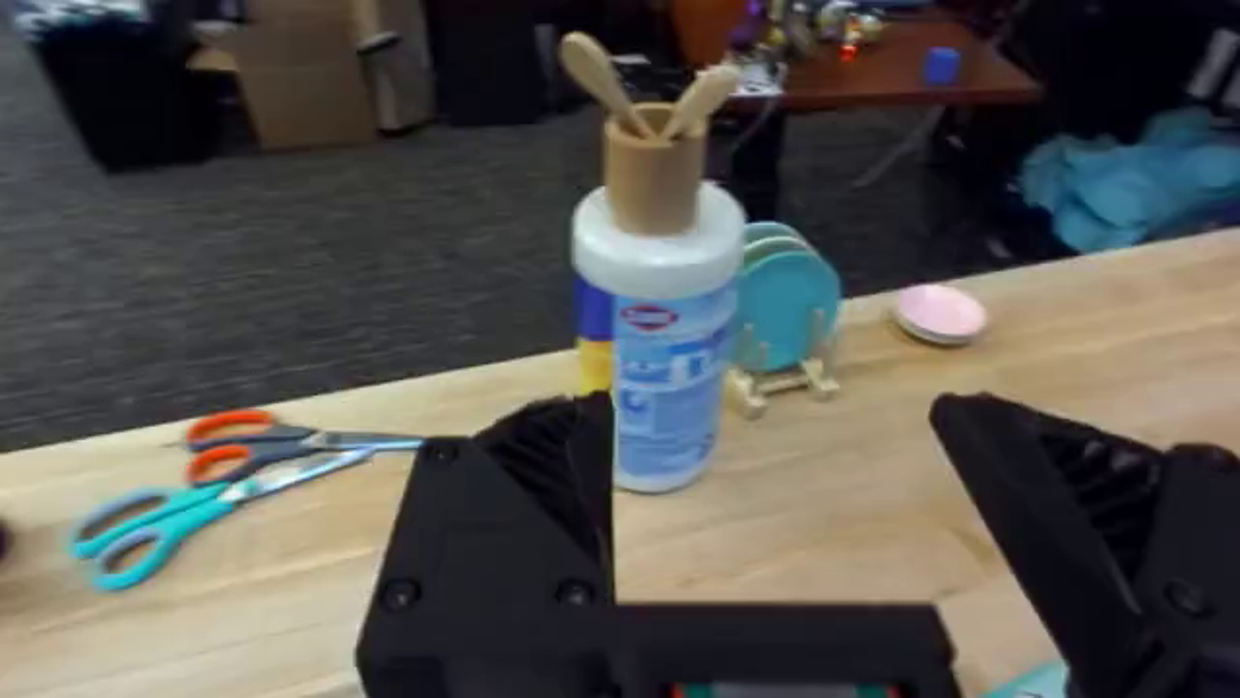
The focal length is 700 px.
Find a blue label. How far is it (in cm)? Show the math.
Location: (669, 332)
Edge pixels: (612, 382), (719, 379)
Apparent span = sqrt((719 - 612)**2 + (382 - 379)**2) = 107 px
Real span ~ 7.3 cm
Depth = focal length * real span / apparent span = 700 * 7.3 / 107 = 47.8 cm
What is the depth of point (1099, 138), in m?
2.130
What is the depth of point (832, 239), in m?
2.354
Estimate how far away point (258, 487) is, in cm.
54.4
